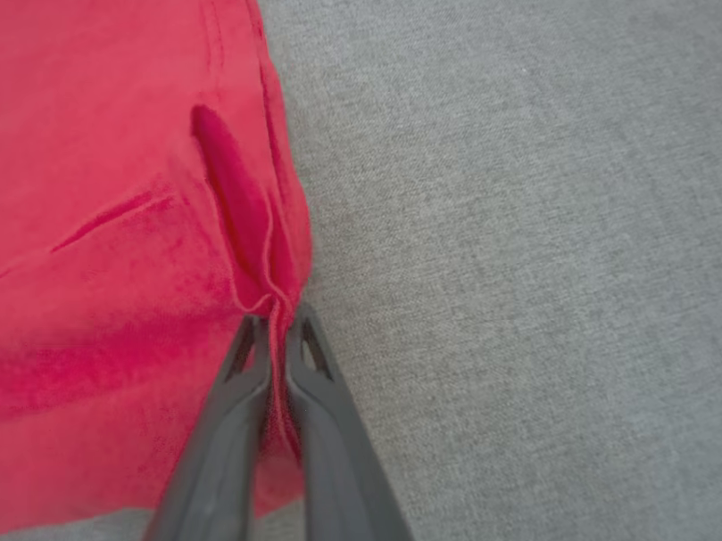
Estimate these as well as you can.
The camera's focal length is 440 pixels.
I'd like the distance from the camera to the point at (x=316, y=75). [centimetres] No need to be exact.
about 15 centimetres
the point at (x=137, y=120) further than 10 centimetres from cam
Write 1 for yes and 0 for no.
1
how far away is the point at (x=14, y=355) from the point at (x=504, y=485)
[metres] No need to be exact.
about 0.14 metres
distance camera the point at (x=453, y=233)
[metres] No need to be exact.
about 0.14 metres
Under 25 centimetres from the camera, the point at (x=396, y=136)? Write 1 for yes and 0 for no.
1
